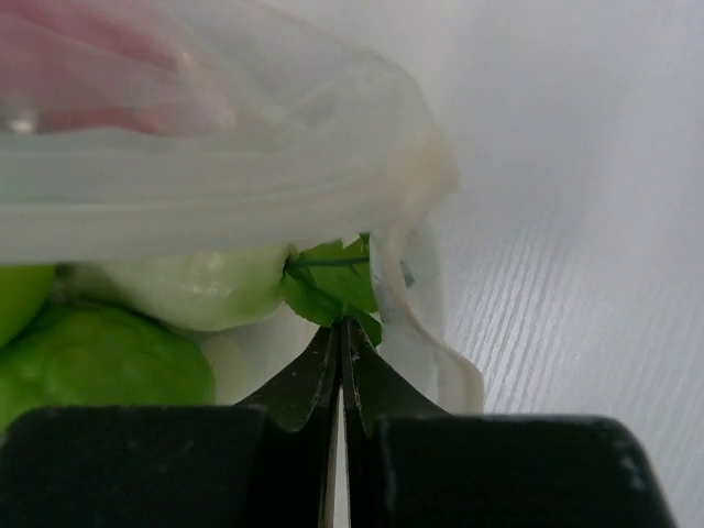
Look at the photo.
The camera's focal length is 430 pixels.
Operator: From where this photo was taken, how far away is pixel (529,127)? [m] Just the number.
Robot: 0.179
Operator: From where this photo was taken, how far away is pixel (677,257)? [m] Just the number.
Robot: 0.176
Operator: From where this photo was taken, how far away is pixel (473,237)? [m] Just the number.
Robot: 0.185
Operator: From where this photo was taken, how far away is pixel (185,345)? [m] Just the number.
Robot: 0.161
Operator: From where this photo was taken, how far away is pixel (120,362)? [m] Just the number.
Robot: 0.139
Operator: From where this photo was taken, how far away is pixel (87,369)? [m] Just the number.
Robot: 0.134
